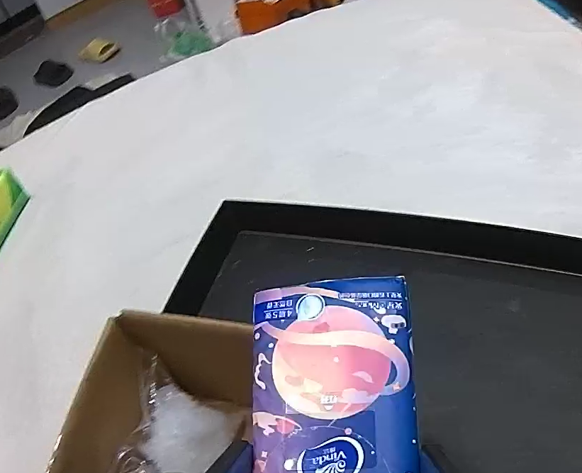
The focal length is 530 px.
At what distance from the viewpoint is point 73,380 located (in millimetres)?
389

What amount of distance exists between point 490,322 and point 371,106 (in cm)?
27.4

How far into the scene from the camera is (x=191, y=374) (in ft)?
0.965

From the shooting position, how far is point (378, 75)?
1.802ft

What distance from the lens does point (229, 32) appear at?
1.495 metres

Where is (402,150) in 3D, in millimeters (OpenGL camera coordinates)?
(97, 78, -461)

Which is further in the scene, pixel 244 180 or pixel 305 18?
pixel 305 18

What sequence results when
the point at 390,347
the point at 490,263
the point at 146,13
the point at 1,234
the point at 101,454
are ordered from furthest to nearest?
the point at 146,13 > the point at 1,234 > the point at 490,263 > the point at 101,454 > the point at 390,347

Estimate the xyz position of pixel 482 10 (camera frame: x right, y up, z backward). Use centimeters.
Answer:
(23.1, 29.4, -59.4)

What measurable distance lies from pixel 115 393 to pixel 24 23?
10.993 feet

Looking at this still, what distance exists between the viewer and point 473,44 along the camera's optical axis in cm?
54.8

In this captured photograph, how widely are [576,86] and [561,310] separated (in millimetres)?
273

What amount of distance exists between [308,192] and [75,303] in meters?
0.230

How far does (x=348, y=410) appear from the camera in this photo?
0.441 ft

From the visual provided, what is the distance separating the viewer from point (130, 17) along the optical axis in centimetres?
220.2

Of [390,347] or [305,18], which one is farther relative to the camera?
[305,18]

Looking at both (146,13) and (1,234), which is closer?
(1,234)

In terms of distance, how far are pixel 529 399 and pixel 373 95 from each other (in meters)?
0.350

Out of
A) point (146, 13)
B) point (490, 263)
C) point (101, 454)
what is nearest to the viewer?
point (101, 454)

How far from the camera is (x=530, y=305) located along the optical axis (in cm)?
31.9

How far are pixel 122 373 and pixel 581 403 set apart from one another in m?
0.267

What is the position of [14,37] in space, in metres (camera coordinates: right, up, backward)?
(-1.663, 1.260, -2.727)

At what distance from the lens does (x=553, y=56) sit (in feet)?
1.641
